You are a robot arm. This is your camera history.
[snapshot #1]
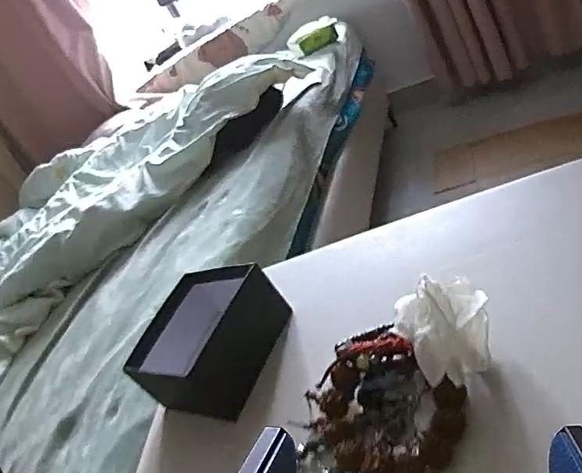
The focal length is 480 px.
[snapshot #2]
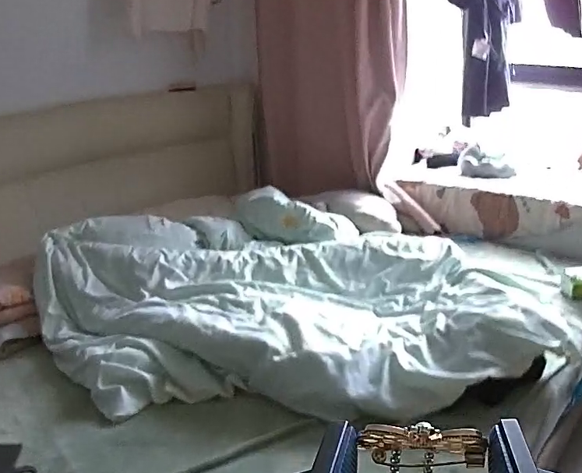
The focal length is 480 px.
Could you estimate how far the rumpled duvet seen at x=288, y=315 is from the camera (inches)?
approx. 39.5 inches
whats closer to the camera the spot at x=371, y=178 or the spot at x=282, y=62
the spot at x=371, y=178
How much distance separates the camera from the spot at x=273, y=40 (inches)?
approx. 90.9 inches
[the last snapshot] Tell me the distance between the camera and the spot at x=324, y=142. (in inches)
approx. 85.6 inches
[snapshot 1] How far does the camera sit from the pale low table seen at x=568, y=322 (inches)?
approx. 9.7 inches
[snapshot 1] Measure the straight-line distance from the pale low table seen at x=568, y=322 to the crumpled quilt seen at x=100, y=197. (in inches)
approx. 35.4 inches
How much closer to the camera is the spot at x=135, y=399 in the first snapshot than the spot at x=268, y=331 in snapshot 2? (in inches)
18.8 inches
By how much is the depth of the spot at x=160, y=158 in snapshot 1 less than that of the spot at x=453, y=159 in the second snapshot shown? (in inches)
53.2 inches
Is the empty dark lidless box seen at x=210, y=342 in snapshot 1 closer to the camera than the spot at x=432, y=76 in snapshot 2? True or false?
true
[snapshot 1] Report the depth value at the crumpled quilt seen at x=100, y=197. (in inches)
approx. 36.8 inches
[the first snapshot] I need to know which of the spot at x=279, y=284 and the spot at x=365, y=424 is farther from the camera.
the spot at x=279, y=284
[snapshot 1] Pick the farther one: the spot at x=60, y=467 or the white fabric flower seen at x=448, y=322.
the spot at x=60, y=467
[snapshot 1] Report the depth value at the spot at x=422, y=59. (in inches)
approx. 68.1 inches
